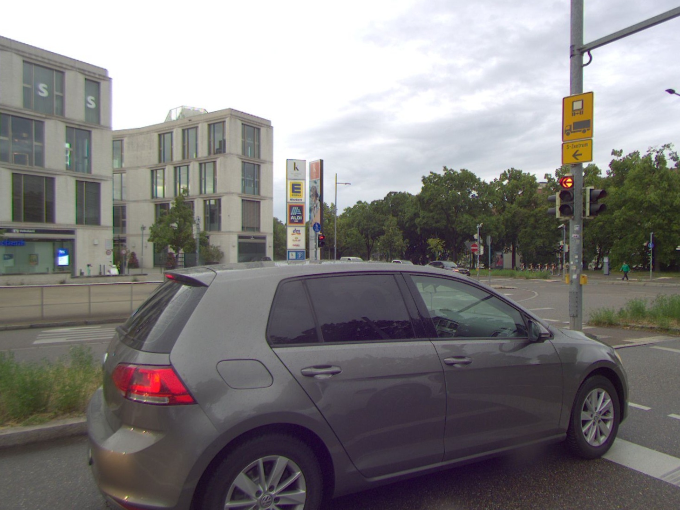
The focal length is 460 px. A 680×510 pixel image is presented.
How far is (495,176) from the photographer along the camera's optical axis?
73.2 m

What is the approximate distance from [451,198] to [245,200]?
26.3 m

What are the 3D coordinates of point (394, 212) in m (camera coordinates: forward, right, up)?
(74.04, 8.96, 6.61)

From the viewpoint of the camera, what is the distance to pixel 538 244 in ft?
197

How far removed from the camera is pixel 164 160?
5361cm

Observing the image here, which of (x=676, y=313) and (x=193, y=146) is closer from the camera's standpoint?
(x=676, y=313)

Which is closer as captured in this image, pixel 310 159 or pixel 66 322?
pixel 66 322

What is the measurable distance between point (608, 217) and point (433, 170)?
73.2 ft

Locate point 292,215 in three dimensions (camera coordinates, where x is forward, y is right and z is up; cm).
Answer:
(3942, -404, 321)

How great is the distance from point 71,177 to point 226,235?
15593mm

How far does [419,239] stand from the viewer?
7910 centimetres

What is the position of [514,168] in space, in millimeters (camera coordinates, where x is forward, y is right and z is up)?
(71564, 27663, 13079)

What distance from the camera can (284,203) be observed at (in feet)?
129

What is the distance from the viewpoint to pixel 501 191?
71.1 metres

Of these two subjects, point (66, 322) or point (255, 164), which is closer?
point (66, 322)

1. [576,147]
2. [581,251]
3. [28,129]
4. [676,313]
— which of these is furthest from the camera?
[581,251]

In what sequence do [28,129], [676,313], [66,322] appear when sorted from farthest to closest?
[28,129] > [66,322] > [676,313]

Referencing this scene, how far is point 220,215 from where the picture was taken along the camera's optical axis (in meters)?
49.0

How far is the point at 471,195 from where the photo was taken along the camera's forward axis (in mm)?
60609

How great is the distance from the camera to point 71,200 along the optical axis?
3642 cm

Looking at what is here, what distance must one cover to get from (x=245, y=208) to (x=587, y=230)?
3912 cm

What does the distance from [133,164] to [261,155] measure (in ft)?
55.1

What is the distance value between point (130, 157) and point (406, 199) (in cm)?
3824
